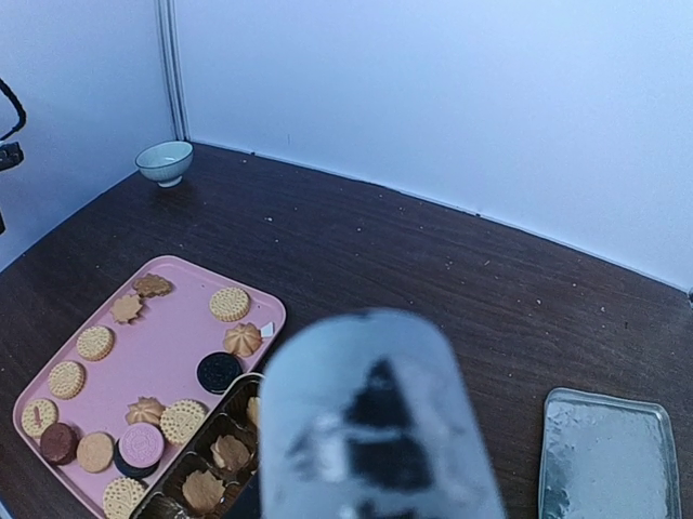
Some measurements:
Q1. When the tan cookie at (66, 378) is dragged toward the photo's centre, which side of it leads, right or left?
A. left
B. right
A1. B.

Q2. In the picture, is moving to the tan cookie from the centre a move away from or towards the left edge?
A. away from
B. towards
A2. B.

